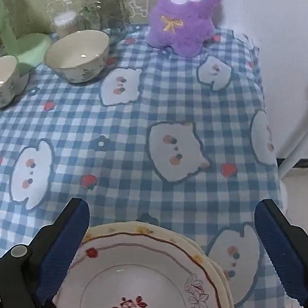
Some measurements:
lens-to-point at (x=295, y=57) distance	0.53m
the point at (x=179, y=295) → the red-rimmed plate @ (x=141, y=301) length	0.04m
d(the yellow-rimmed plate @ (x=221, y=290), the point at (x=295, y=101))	0.69m
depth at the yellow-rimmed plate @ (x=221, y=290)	0.20m
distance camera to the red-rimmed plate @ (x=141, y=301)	0.22m
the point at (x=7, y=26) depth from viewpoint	0.41m
